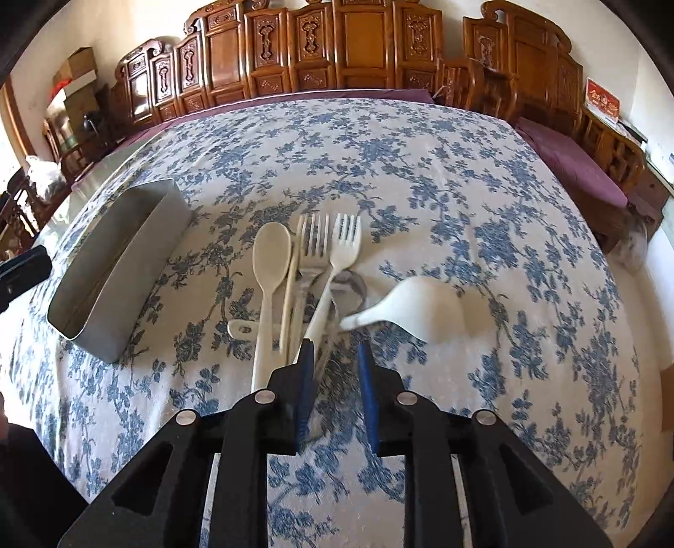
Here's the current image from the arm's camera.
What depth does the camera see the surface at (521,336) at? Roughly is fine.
Looks like 17 cm.
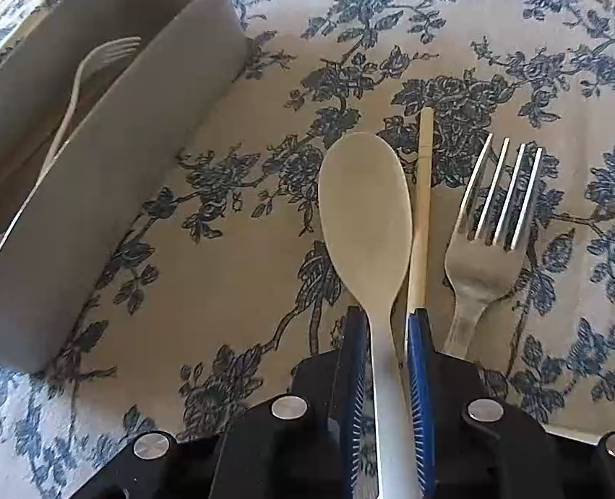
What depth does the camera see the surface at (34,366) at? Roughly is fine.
Looks like 16 cm.
